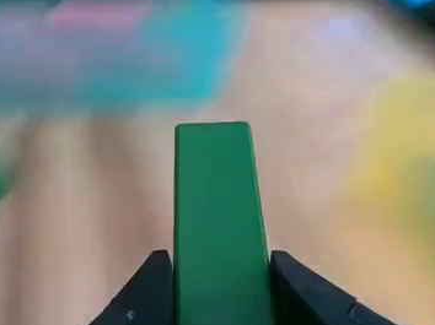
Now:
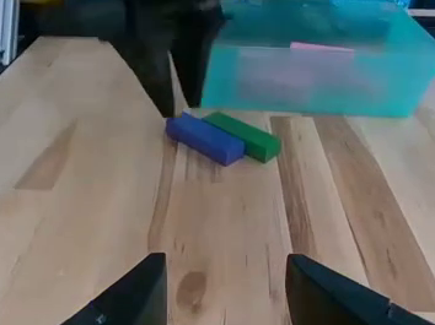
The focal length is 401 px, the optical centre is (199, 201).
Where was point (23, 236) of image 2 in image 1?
out of view
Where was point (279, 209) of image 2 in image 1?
out of view
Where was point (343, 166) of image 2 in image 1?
[109, 195]
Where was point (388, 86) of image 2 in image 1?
[175, 65]
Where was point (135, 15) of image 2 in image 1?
out of view
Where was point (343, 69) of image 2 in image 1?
[105, 45]
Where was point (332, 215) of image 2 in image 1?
[74, 295]
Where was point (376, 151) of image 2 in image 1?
[162, 162]
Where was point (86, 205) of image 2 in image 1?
out of view
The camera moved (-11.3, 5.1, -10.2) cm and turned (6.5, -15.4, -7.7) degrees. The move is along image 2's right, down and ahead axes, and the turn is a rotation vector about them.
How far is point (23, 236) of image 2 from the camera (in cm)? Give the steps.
Match in image 1: out of view, so can't triangulate
Depth: about 27.6 cm
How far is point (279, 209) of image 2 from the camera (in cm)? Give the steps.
Match in image 1: out of view, so can't triangulate
Depth: about 30.0 cm
